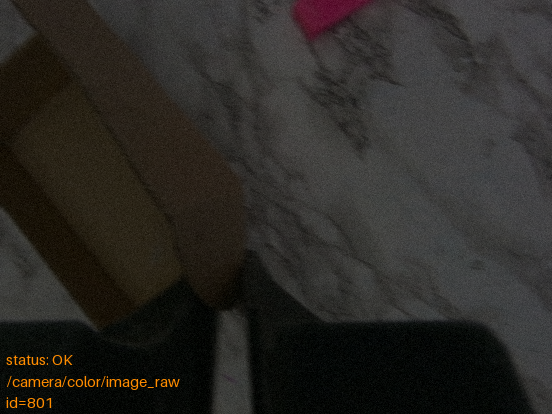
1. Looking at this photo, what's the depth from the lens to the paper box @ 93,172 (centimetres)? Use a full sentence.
In this image, the depth of the paper box @ 93,172 is roughly 27.2 centimetres.
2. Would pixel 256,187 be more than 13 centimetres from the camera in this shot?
Yes.
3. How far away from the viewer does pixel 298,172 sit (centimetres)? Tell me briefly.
The image puts pixel 298,172 at a depth of 26.6 centimetres.
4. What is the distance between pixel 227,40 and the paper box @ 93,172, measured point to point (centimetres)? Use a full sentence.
Between pixel 227,40 and the paper box @ 93,172, the distance is 14.0 centimetres.
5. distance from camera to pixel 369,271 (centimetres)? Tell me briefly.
The camera sees pixel 369,271 at a depth of 26.1 centimetres.
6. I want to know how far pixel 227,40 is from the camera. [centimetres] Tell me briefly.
Pixel 227,40 is at a depth of 27.3 centimetres.
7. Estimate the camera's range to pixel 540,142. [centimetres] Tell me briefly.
In camera coordinates, pixel 540,142 has a depth of 26.1 centimetres.
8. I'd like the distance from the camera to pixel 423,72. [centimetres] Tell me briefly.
Pixel 423,72 lies at roughly 26.6 centimetres from the camera.
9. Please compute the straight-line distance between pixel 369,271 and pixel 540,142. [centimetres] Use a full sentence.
The direct distance between pixel 369,271 and pixel 540,142 works out to 14.1 centimetres.
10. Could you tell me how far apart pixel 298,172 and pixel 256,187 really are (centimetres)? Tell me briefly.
Pixel 298,172 and pixel 256,187 sit about 3.1 centimetres from each other.
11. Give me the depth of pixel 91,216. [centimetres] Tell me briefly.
Pixel 91,216 lies at roughly 27.0 centimetres from the camera.
